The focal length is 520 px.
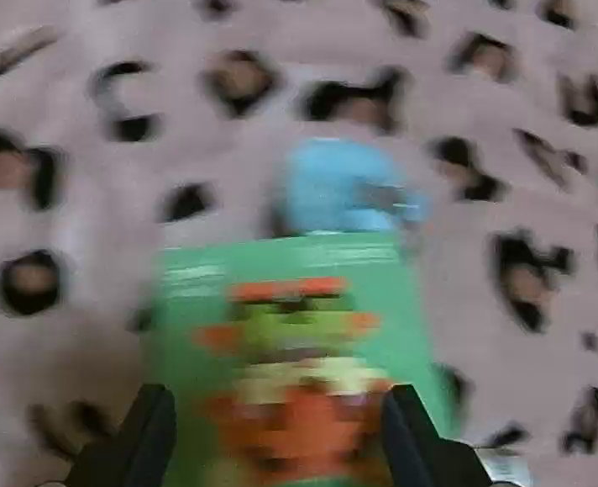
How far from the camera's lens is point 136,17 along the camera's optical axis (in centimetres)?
18.6

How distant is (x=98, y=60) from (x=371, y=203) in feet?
0.383

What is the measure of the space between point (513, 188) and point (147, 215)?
0.493 feet

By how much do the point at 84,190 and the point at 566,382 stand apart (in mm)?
214

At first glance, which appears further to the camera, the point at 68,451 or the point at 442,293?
the point at 442,293

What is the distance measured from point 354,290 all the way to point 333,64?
102mm

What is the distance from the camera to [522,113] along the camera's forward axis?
8.62 inches

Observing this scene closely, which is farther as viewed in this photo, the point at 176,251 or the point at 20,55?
the point at 20,55

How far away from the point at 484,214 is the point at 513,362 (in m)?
0.062

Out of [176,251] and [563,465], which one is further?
[563,465]

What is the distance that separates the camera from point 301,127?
0.194 m

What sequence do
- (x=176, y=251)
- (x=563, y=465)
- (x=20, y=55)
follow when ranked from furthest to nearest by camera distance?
(x=563, y=465) > (x=20, y=55) > (x=176, y=251)

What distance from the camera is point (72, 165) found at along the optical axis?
0.569ft

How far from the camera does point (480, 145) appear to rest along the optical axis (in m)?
0.210

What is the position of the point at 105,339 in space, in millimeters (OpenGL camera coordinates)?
(-67, -33, -168)

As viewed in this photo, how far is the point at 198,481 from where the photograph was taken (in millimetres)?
113

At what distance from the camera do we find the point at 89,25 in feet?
0.596

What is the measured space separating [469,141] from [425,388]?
0.121 metres

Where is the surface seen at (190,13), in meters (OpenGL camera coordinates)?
(-0.043, 0.092, -0.190)

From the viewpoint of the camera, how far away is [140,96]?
182mm

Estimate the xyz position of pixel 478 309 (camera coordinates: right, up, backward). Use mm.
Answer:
(72, -26, -197)

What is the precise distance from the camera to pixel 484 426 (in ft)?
0.630

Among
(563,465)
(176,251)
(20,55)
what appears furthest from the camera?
(563,465)
